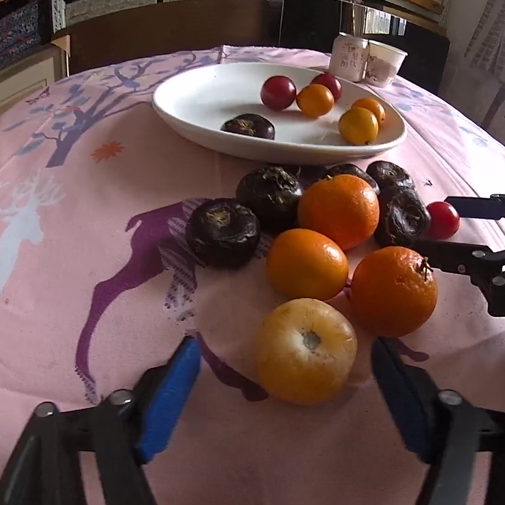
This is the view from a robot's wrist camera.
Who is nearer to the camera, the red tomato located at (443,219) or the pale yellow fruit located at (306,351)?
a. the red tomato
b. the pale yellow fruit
b
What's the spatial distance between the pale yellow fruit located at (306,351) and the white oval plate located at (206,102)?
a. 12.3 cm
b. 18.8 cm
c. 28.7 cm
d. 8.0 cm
c
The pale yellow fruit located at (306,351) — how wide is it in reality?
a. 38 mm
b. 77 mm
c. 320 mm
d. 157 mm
a
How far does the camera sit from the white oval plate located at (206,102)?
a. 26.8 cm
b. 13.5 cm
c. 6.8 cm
a
